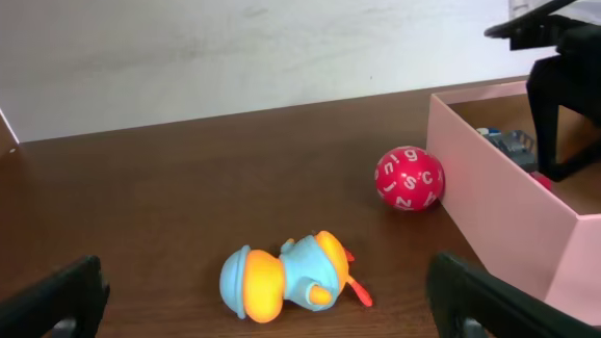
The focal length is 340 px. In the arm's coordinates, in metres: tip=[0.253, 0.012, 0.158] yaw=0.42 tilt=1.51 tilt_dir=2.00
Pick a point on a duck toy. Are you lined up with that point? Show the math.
Duck toy: at (304, 277)
Spot straight below the gripper: below the picture
Error right in the picture ~ 0.006 m
Error up in the picture ~ 0.104 m
Picture right, in the arm's axes = (cos(yaw), sin(yaw)) = (cos(0.42), sin(0.42)) = (0.913, 0.408)
Picture up, in the arm's axes = (-sin(yaw), cos(yaw)) = (-0.408, 0.913)
Move = error right * picture right + error up * picture up = 0.006 * (0.913, 0.408) + 0.104 * (-0.408, 0.913) = (-0.037, 0.097) m
Target = tip + move = (0.253, 0.012) + (-0.037, 0.097) = (0.216, 0.109) m
Distance to move = sqrt((-0.037)**2 + 0.097**2) = 0.104 m
Lined up (within 0.02 m)? 0.104 >= 0.02, so no
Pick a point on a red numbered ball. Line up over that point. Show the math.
Red numbered ball: at (408, 172)
Spot straight below the gripper: below the picture
Error right in the picture ~ 0.114 m
Error up in the picture ~ 0.202 m
Picture right, in the arm's axes = (cos(yaw), sin(yaw)) = (cos(0.42), sin(0.42)) = (0.913, 0.408)
Picture up, in the arm's axes = (-sin(yaw), cos(yaw)) = (-0.408, 0.913)
Move = error right * picture right + error up * picture up = 0.114 * (0.913, 0.408) + 0.202 * (-0.408, 0.913) = (0.022, 0.231) m
Target = tip + move = (0.253, 0.012) + (0.022, 0.231) = (0.275, 0.243) m
Distance to move = sqrt(0.022**2 + 0.231**2) = 0.232 m
Already lined up (within 0.02 m)? 0.232 >= 0.02, so no
